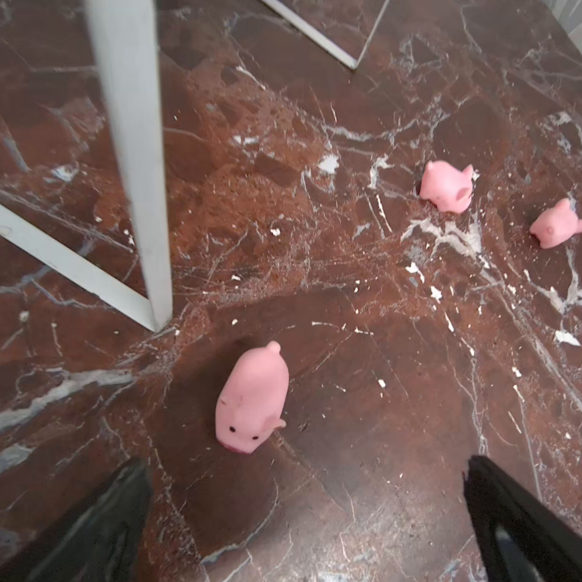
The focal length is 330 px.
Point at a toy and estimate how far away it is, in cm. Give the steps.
Position in the image: (446, 188)
Edge pixels: (421, 183), (472, 190)
Size in the image = sqrt((472 - 421)**2 + (190 - 183)**2) = 51 px
Real size ~ 4.0 cm
Depth = focal length * real size / size in the image = 330 * 4.0 / 51 = 25.9 cm
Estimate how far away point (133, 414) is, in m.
0.157
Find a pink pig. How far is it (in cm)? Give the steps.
Position in the image: (249, 407)
Edge pixels: (220, 394), (284, 398)
Size in the image = sqrt((284 - 220)**2 + (398 - 394)**2) = 64 px
Real size ~ 3.1 cm
Depth = focal length * real size / size in the image = 330 * 3.1 / 64 = 16.0 cm
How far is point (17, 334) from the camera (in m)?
0.152
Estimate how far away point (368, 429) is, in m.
0.193
